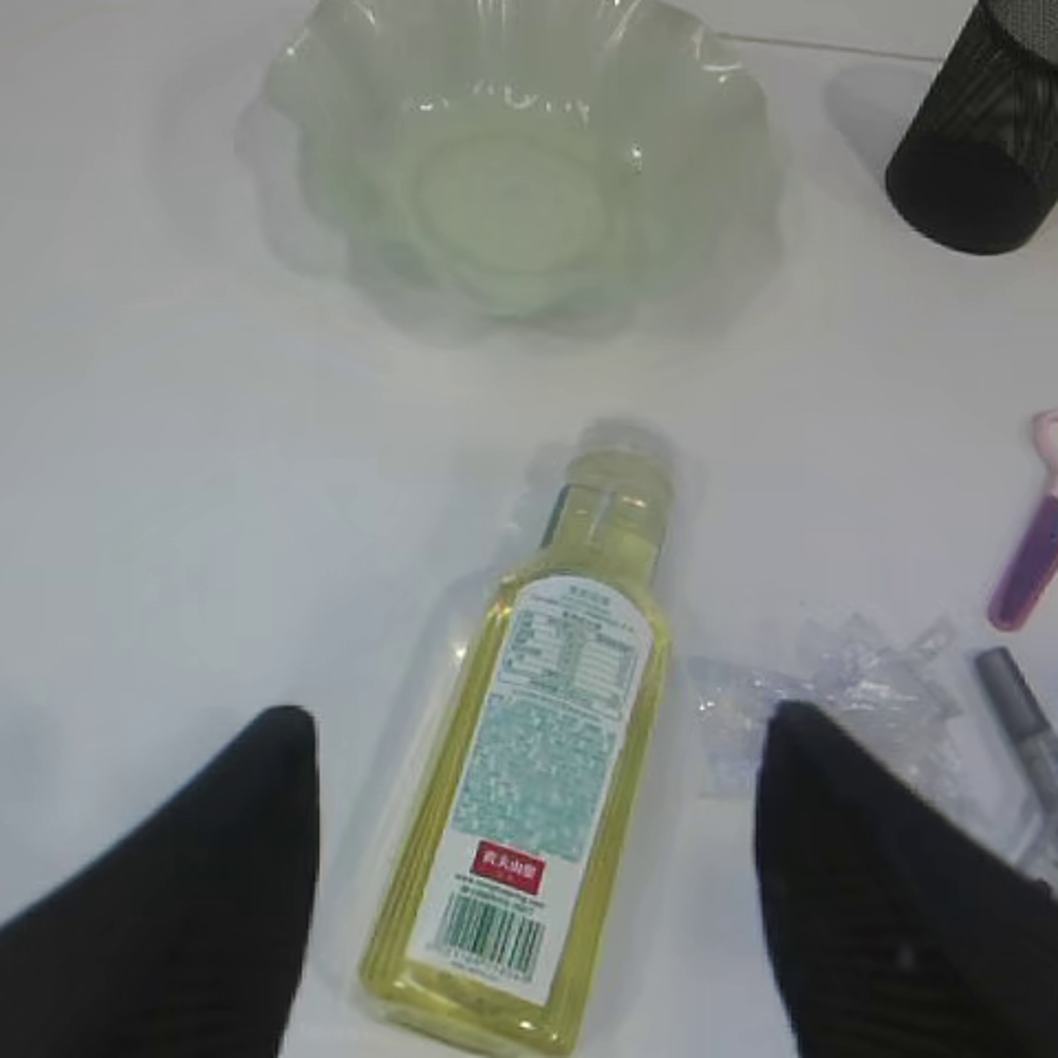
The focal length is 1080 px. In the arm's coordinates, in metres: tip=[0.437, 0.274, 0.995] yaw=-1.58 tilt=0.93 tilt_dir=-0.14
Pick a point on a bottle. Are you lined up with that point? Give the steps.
Bottle: pixel (486, 937)
Where the gripper would land if lowered straight down: (406, 1010)
Gap right in the image ≈ 0.019 m
Gap up in the image ≈ 0.016 m
Image right, in the arm's axes = (cos(yaw), sin(yaw)) = (cos(-1.58), sin(-1.58)) = (-0.009, -1.000)
Image up, in the arm's axes = (-sin(yaw), cos(yaw)) = (1.000, -0.009)
Move = gap right × image right + gap up × image up = 0.019 × (-0.009, -1.000) + 0.016 × (1.000, -0.009) = (0.016, -0.019) m
Target = tip + move = (0.437, 0.274) + (0.016, -0.019) = (0.453, 0.255) m
Length of the move = √(0.016² + (-0.019)²) = 0.025 m
Lined up (within 0.02 m)? 0.025 ≥ 0.02, so no
